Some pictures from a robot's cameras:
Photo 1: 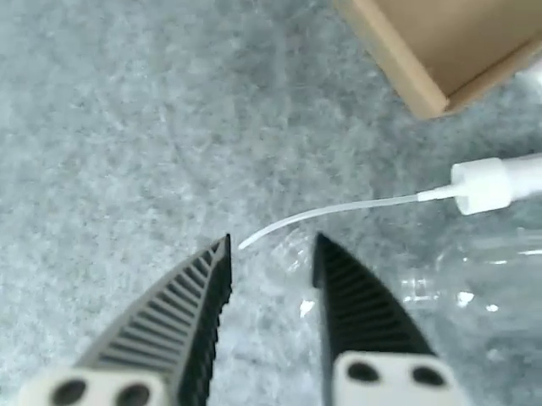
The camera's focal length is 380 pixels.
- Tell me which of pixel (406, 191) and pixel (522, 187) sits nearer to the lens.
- pixel (522, 187)
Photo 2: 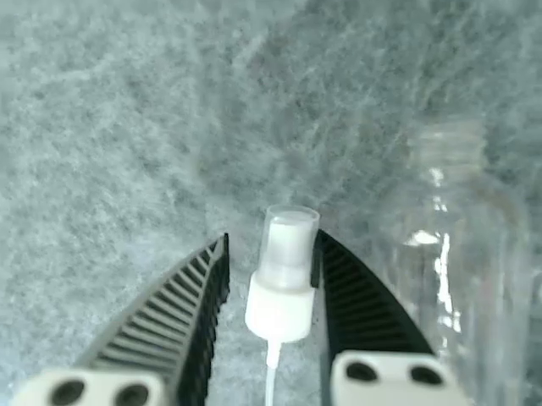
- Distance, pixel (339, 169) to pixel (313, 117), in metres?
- 0.020 m
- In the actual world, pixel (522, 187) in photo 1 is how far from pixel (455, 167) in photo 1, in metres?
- 0.027 m
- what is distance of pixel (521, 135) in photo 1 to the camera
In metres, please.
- 0.181 m
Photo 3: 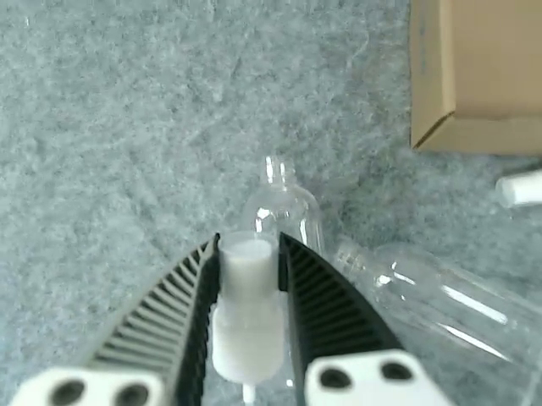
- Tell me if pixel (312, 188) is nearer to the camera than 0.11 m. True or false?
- false
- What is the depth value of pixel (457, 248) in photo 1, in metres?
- 0.187 m
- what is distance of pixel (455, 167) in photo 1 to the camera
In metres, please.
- 0.172 m
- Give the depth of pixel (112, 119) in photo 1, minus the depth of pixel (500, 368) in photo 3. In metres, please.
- 0.031 m
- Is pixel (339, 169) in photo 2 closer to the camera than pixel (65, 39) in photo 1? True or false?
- true
